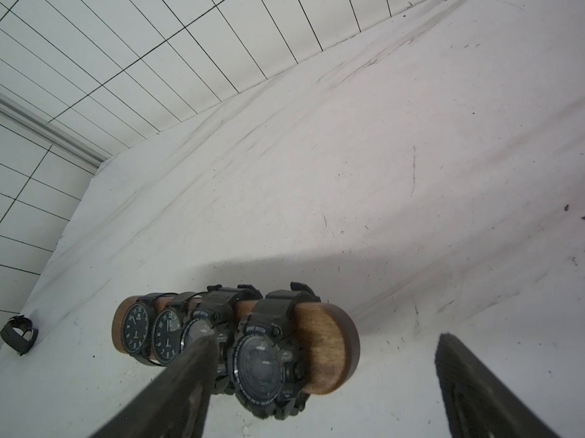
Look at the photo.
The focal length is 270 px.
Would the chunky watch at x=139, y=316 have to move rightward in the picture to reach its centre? yes
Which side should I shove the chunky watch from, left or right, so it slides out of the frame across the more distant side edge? left
